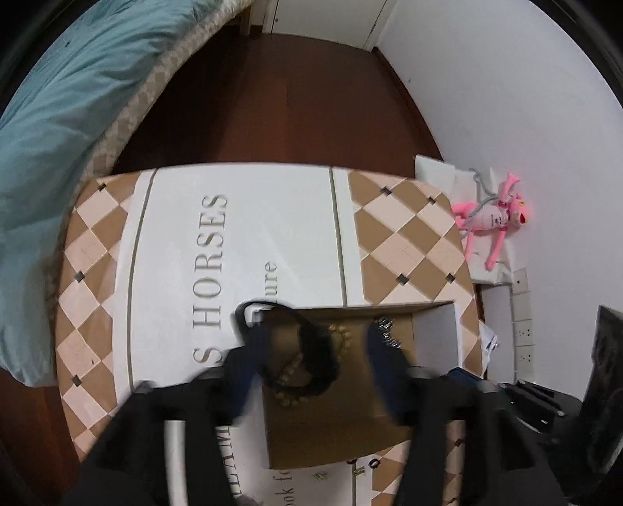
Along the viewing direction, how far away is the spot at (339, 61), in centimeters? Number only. 120.0
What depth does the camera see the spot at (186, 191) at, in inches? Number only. 9.3
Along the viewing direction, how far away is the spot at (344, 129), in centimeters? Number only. 95.4
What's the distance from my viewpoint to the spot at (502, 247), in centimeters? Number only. 63.3
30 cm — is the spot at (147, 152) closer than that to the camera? No
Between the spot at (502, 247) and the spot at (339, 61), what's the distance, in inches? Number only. 60.3
